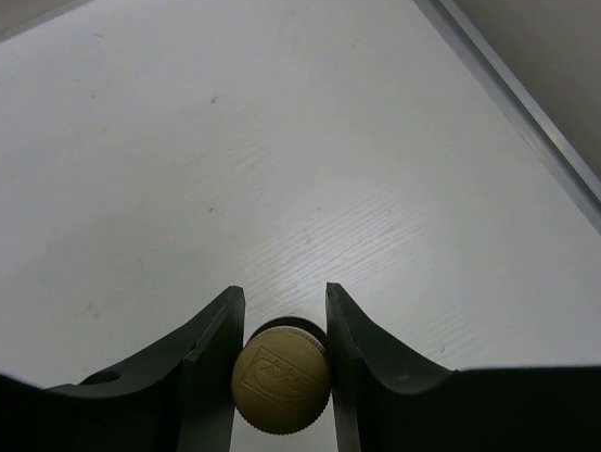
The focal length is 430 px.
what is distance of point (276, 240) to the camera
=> 30.4 cm
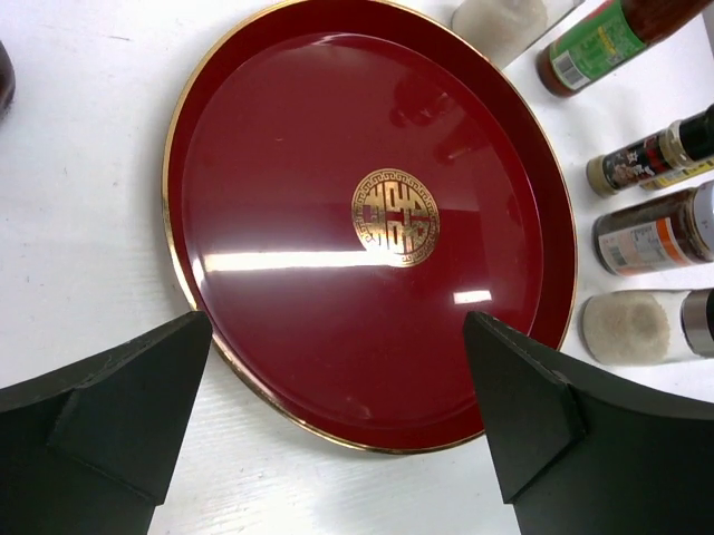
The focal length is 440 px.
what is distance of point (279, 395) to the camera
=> 23.9 cm
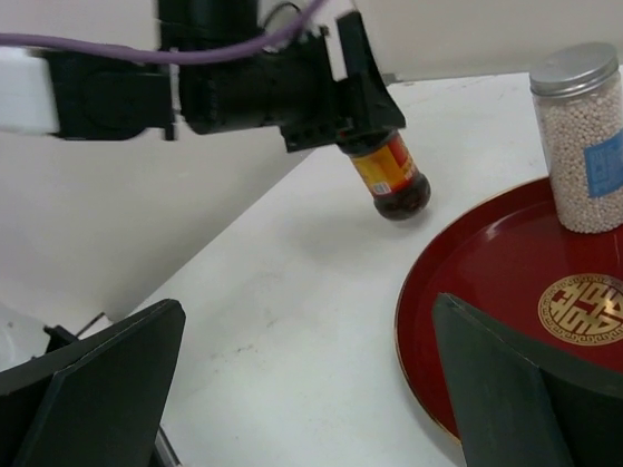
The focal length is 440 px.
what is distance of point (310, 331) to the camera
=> 46.7 cm
